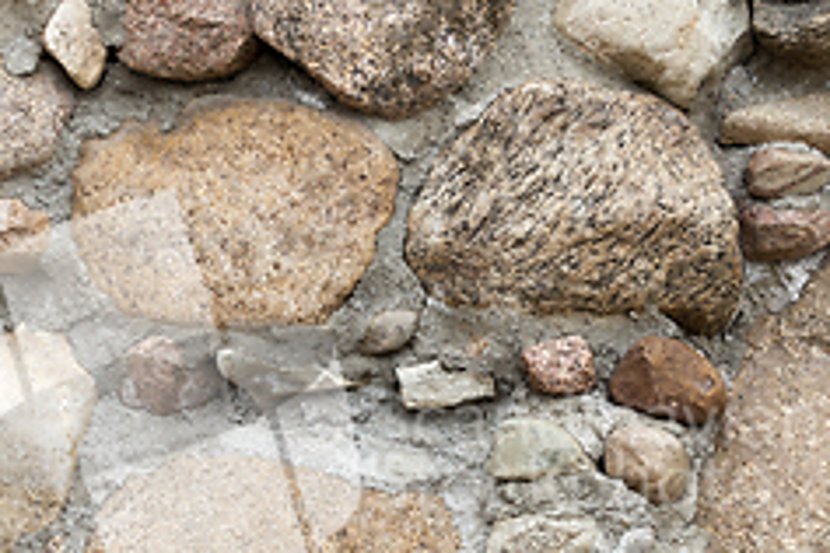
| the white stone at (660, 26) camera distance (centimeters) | 176.2 |
